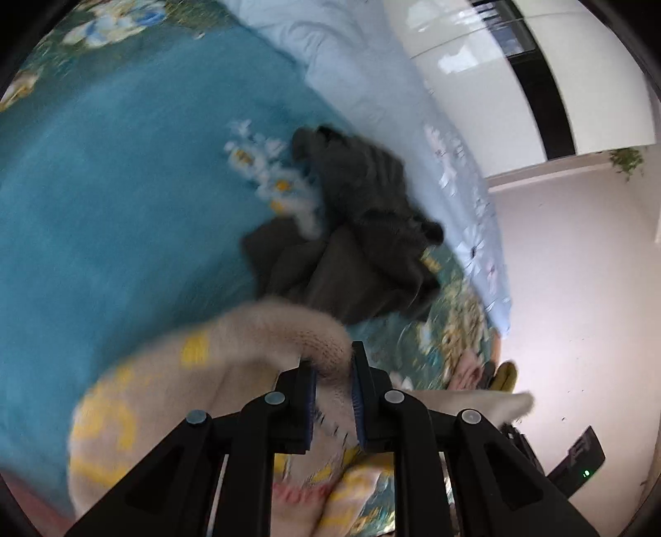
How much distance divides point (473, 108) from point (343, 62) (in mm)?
1182

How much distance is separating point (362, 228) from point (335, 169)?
10.1 cm

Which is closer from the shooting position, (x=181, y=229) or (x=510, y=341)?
(x=181, y=229)

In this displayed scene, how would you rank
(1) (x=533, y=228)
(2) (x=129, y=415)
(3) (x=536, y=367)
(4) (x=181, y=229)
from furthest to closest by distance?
(1) (x=533, y=228) → (3) (x=536, y=367) → (4) (x=181, y=229) → (2) (x=129, y=415)

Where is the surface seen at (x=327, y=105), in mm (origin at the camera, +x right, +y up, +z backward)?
(-2, 406, -500)

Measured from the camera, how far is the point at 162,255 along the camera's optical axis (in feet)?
0.83

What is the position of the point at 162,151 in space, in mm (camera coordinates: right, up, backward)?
(-220, 170, -256)

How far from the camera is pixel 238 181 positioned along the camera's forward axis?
1.096 ft

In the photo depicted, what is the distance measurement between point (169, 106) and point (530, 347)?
258.1 centimetres

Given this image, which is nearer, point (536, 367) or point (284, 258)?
point (284, 258)

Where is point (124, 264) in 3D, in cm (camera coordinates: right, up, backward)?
(-22.9, 1.6, -21.9)

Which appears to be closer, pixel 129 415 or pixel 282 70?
pixel 129 415

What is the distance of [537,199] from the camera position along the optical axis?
217.4cm

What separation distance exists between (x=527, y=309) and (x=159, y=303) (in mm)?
2603

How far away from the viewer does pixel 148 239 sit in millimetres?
242

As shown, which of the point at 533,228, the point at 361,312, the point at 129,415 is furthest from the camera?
the point at 533,228

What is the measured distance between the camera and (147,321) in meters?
0.23

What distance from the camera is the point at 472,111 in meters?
1.13

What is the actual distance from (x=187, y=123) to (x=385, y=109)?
530 mm

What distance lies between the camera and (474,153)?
1.38 m

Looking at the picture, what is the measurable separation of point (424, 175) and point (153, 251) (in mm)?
688

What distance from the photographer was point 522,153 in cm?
120.0

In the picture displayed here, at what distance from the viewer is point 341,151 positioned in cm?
36.5
